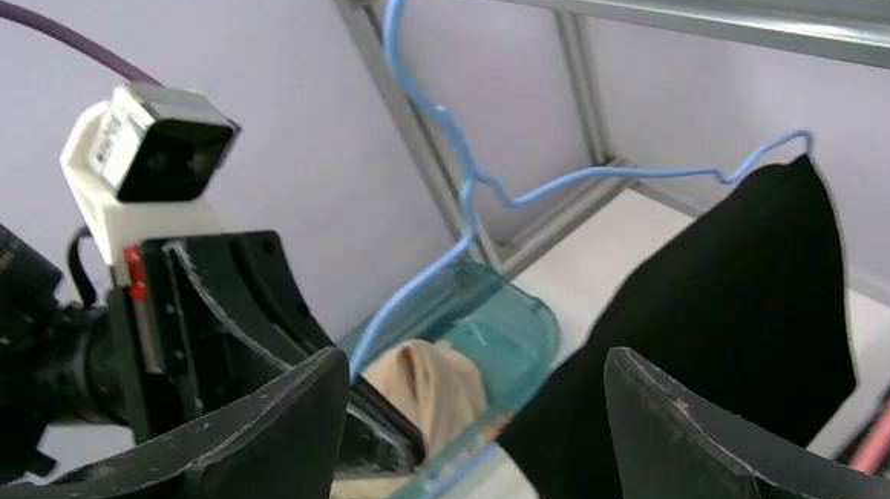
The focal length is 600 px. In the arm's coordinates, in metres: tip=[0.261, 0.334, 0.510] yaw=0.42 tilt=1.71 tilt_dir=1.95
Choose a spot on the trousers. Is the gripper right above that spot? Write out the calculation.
Trousers: pixel (720, 335)
Where the gripper would land: below the picture
Gap right in the picture ≈ 0.090 m
Gap up in the picture ≈ 0.131 m
Picture right, in the arm's axes = (cos(yaw), sin(yaw)) = (cos(0.42), sin(0.42)) = (0.913, 0.408)
Picture up, in the arm's axes = (-sin(yaw), cos(yaw)) = (-0.408, 0.913)
Move = gap right × picture right + gap up × picture up = 0.090 × (0.913, 0.408) + 0.131 × (-0.408, 0.913) = (0.029, 0.156) m
Target = tip + move = (0.261, 0.334) + (0.029, 0.156) = (0.290, 0.490) m
Length of the move = √(0.029² + 0.156²) = 0.159 m
Lined up (within 0.02 m)? 0.159 ≥ 0.02, so no
